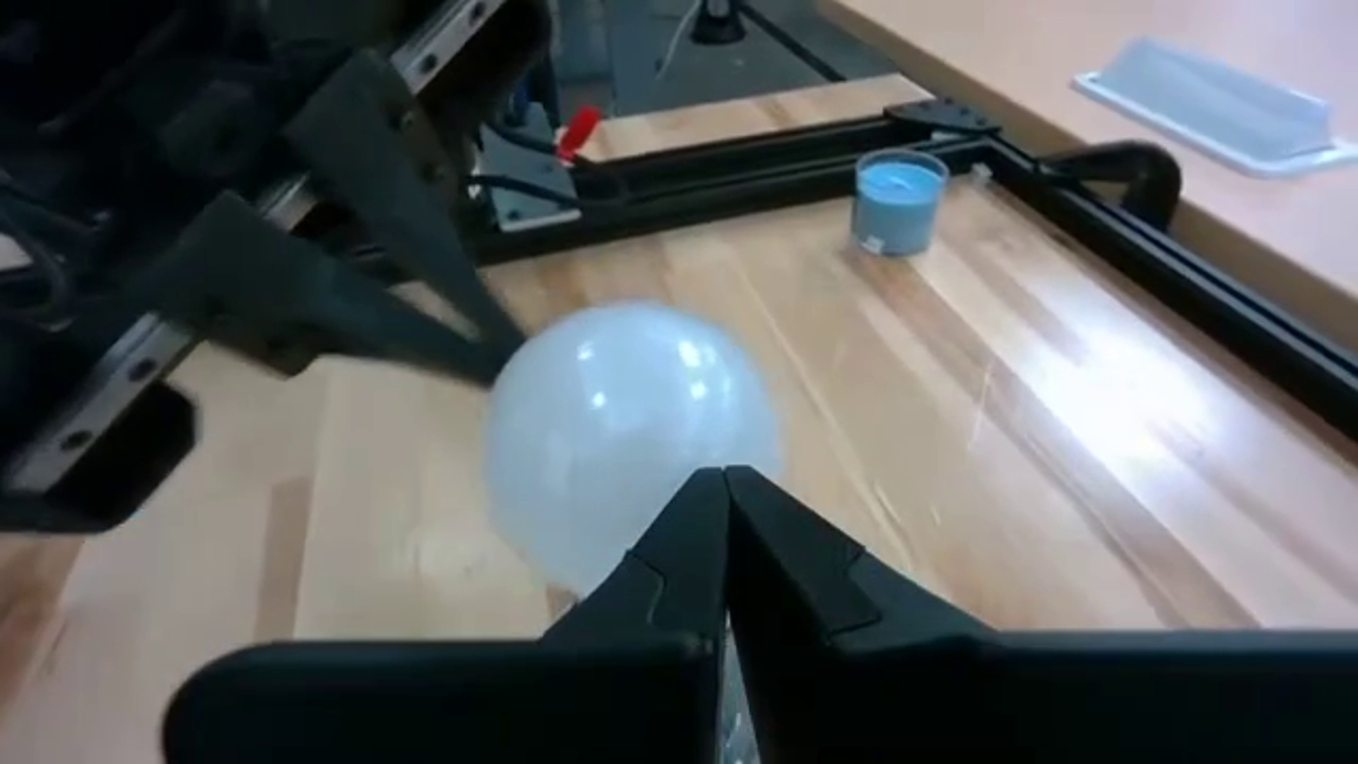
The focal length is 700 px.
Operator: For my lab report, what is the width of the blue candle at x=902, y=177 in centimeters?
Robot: 4.5 cm
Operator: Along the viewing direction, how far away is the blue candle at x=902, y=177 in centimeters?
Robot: 39.6 cm
